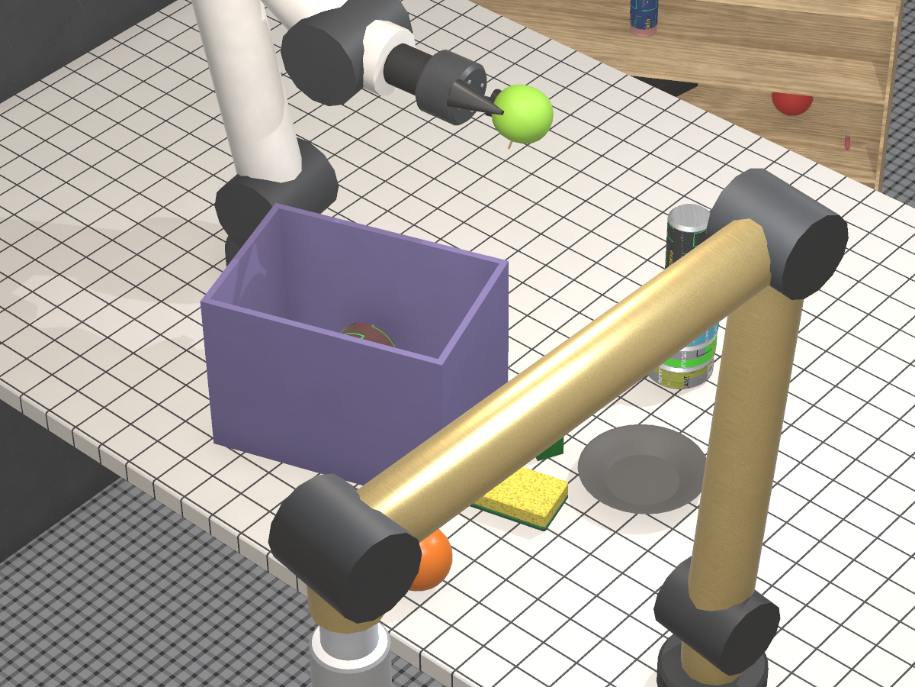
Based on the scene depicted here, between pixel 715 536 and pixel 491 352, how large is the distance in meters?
0.499

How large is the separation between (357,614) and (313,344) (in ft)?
2.547

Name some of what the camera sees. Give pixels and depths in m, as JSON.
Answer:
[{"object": "sponge", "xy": [526, 498], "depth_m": 3.014}]

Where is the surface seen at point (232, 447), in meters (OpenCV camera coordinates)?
(-0.269, 0.124, 3.122)

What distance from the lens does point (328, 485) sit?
2241 mm

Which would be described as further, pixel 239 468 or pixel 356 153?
pixel 356 153

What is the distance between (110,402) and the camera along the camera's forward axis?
3.188m

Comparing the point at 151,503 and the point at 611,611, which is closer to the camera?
the point at 611,611

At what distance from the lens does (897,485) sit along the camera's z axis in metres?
3.064

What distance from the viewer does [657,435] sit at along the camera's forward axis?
10.199 feet

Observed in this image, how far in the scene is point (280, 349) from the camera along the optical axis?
2.984 m

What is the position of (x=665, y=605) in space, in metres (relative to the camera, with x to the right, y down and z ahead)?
(0.219, 0.276, 2.750)

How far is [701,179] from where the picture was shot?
11.559 ft

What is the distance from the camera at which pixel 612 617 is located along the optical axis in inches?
114.42

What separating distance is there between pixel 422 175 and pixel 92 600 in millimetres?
967

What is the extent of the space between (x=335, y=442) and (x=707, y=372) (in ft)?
1.569

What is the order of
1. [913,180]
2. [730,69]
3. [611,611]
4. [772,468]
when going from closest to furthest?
[772,468], [611,611], [730,69], [913,180]

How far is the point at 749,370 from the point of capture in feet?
8.282
